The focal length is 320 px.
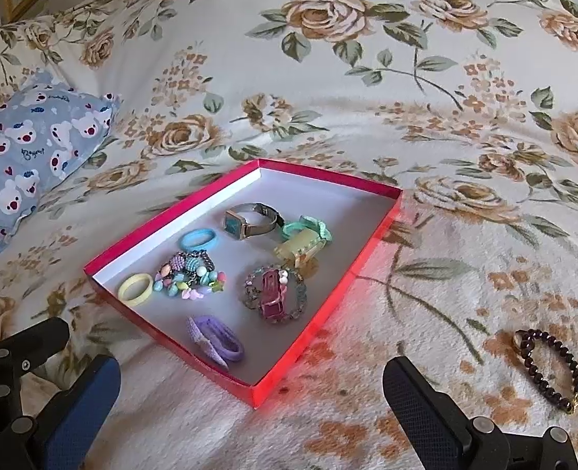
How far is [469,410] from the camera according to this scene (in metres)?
0.151

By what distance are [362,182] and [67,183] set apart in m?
0.653

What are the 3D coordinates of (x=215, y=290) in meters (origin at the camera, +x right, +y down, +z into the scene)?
(-0.063, 0.047, 0.265)

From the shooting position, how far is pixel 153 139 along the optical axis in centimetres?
64.4

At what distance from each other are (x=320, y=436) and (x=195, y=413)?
0.081 m

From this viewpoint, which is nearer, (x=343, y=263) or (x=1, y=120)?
(x=343, y=263)

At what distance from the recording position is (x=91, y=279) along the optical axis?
256 millimetres

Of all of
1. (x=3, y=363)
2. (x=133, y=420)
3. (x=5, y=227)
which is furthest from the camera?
(x=5, y=227)

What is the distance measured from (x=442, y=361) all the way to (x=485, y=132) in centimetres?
50.3

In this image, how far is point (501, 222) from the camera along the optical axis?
31.6 centimetres

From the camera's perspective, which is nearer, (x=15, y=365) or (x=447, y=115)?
(x=15, y=365)

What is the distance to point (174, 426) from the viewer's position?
16.5cm

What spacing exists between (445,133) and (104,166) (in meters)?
0.722

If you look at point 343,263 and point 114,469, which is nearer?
point 114,469

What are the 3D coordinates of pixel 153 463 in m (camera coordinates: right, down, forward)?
(-0.078, 0.137, 0.142)

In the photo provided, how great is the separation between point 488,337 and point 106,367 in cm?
24.7

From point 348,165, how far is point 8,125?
0.705 meters

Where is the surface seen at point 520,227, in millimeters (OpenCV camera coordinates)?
(276, -16, 305)

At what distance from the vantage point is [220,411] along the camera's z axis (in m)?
0.175

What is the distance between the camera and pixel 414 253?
298 millimetres

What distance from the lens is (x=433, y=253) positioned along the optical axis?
292 mm

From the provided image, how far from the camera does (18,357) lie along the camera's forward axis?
0.299 ft

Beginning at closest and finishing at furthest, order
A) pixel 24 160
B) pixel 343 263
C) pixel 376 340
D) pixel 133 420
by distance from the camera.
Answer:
pixel 133 420 < pixel 376 340 < pixel 343 263 < pixel 24 160
